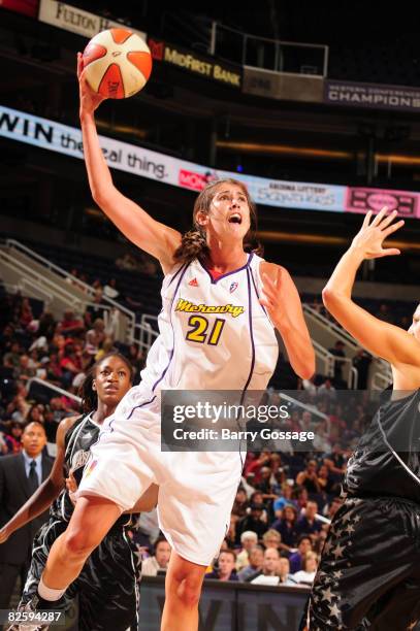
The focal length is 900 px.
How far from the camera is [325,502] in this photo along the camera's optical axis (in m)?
12.6

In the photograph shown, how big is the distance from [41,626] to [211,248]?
6.51ft

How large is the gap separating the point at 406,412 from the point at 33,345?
11.2 m

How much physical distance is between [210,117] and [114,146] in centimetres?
496

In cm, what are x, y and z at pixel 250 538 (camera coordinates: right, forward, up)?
(42, 948, -235)

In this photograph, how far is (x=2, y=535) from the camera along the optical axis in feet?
16.3

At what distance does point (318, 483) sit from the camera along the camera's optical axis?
42.1 ft

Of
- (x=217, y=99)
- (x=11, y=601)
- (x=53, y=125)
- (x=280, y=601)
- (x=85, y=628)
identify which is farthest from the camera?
(x=217, y=99)

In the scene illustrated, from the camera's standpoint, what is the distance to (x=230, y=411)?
4.15 m

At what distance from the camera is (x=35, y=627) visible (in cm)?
429

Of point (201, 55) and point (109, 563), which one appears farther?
point (201, 55)

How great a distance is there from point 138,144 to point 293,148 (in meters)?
7.04

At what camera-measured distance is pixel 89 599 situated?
5148mm

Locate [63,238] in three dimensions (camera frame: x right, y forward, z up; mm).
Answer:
(-3550, 21812, 1863)

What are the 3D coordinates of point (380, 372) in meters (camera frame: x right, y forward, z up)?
(3.92, 20.73, -1.32)

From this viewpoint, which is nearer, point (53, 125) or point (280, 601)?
point (280, 601)

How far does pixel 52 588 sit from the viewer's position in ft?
13.5

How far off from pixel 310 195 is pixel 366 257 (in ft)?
65.9

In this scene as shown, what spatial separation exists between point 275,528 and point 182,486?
6987 mm

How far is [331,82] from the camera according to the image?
925 inches

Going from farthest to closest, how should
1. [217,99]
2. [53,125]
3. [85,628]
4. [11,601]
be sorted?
1. [217,99]
2. [53,125]
3. [11,601]
4. [85,628]

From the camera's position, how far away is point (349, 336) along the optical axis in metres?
22.1

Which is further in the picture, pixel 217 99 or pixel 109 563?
pixel 217 99
